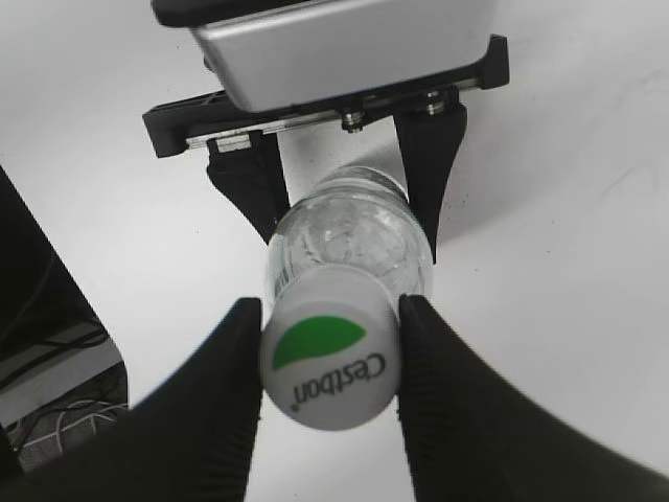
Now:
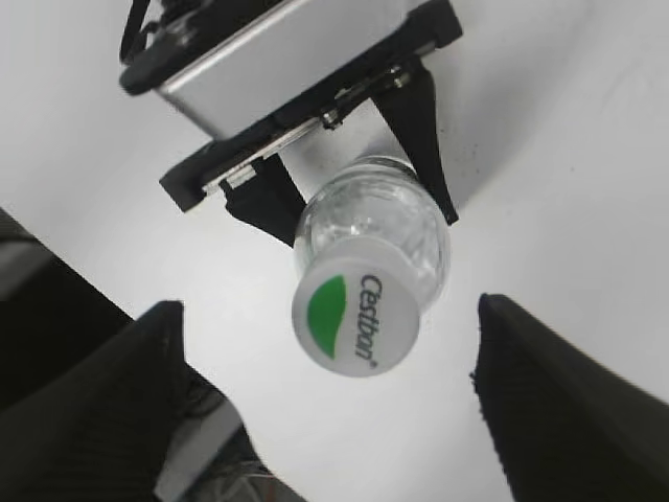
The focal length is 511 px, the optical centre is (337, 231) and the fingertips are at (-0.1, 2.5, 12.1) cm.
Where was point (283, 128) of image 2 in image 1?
[300, 113]
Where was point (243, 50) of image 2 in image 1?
[303, 25]
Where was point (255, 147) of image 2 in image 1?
[261, 120]
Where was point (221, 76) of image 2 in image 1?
[269, 43]
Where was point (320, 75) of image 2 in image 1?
[371, 84]
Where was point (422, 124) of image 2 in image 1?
[438, 160]
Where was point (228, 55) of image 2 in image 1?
[286, 24]
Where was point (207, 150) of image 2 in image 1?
[208, 102]
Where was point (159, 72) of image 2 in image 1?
[202, 12]
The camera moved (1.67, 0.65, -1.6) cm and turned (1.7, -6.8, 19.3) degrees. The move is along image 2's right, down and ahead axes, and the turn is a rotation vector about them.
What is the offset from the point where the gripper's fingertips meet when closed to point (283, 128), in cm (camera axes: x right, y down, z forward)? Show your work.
In image 1: (300, 113)
Lens distortion: small
With the camera's turn undone = (300, 113) rotated by (-1.7, 6.8, -19.3) degrees = (326, 138)
Disparity in x = 326 - 283 = 43 px
Pixels from centre = 326 - 337 = -11 px
Depth = (focal length · move right - pixels from centre · move ahead) / disparity = (511 · 1.67 - (-11) · (-1.6)) / 43 = (853.37 - 17.6) / 43 = 835.77 / 43 = 19.4 cm
Right of the camera = (x - centre x) · depth / focal length = (283 - 337) · 19.4 / 511 = -2.1 cm
Down from the camera = (y - centre y) · depth / focal length = (128 - 231) · 19.4 / 511 = -3.9 cm
Offset = (right, down, depth) - fingertips = (-2.1, -3.9, 19.4) - (-0.1, 2.5, 12.1) = (-2.0, -6.4, 7.3) cm
Between the fingers? no
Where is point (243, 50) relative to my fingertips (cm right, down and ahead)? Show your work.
In image 1: (303, 25)
Lens distortion: small
With the camera's turn undone = (303, 25) rotated by (-1.7, 6.8, -19.3) degrees = (300, 56)
Disparity in x = 300 - 243 = 57 px
Pixels from centre = 300 - 337 = -37 px
Depth = (focal length · move right - pixels from centre · move ahead) / disparity = (511 · 1.67 - (-37) · (-1.6)) / 57 = (853.37 - 59.2) / 57 = 794.17 / 57 = 13.9 cm
Right of the camera = (x - centre x) · depth / focal length = (243 - 337) · 13.9 / 511 = -2.6 cm
Down from the camera = (y - centre y) · depth / focal length = (50 - 231) · 13.9 / 511 = -4.9 cm
Offset = (right, down, depth) - fingertips = (-2.6, -4.9, 13.9) - (-0.1, 2.5, 12.1) = (-2.5, -7.4, 1.8) cm
Between the fingers? no
